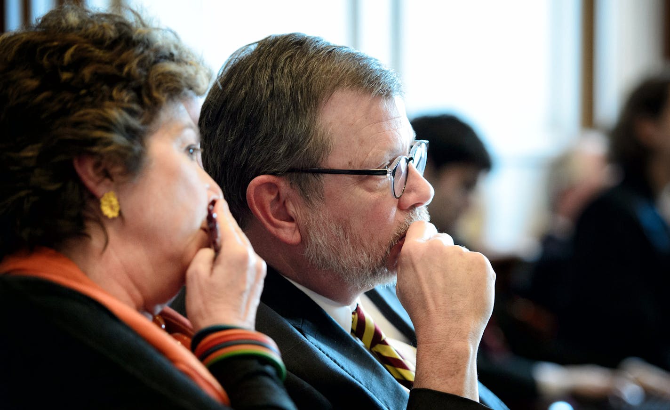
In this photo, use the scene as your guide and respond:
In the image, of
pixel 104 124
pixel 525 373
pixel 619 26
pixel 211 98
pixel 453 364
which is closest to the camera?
pixel 104 124

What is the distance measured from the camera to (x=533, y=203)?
38.4ft

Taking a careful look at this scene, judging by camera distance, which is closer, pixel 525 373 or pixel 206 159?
pixel 206 159

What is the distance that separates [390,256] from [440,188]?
2.55 m

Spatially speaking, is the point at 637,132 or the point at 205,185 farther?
the point at 637,132

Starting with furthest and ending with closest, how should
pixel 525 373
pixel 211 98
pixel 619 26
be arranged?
pixel 619 26 → pixel 525 373 → pixel 211 98

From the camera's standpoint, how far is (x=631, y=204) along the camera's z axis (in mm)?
6664

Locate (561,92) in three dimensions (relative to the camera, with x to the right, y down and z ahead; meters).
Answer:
(1.99, -0.98, 12.16)

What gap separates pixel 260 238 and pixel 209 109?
1.00 ft

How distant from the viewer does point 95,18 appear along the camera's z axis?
2189 mm

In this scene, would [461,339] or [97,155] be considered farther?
[461,339]

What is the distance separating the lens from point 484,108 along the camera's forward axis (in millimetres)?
10852

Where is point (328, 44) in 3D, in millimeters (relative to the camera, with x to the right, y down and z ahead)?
(-15, -352, 3031)

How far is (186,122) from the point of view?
2211mm

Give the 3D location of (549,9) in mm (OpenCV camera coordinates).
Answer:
(1820, -1658, 11766)

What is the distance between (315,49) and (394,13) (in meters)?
6.43

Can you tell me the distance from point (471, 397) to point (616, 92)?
10.4 m

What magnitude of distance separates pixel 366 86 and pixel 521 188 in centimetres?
864

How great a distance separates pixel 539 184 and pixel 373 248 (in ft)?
29.1

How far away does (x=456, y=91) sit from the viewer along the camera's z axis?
10.4 metres

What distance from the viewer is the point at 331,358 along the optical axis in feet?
8.70

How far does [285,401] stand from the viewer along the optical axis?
6.18 feet

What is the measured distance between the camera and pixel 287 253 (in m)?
3.02
